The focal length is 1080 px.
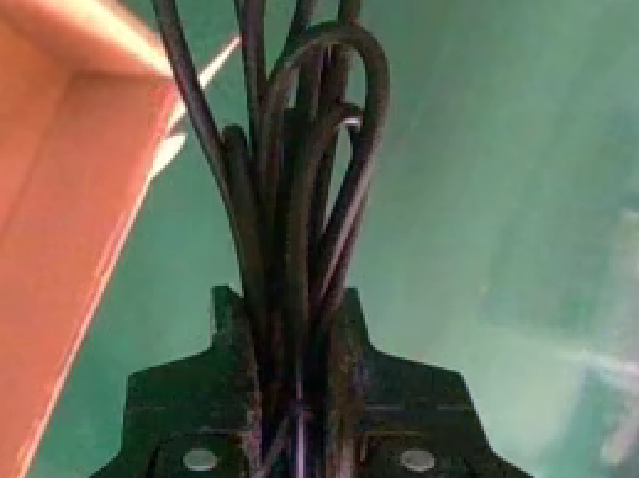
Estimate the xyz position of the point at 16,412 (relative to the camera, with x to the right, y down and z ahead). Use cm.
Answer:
(-10.6, 6.1, 36.5)

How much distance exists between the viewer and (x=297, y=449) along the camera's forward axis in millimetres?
141

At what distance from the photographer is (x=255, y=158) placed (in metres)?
0.14

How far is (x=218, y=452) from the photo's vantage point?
0.372ft

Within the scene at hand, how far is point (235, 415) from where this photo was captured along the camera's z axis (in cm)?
12.1

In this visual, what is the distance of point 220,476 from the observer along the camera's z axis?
4.27 inches

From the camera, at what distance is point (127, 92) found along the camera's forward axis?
0.39 m

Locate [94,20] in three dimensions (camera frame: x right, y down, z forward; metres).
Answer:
(-0.075, -0.072, 0.357)

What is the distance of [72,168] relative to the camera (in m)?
0.39

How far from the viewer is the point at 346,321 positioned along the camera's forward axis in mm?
142
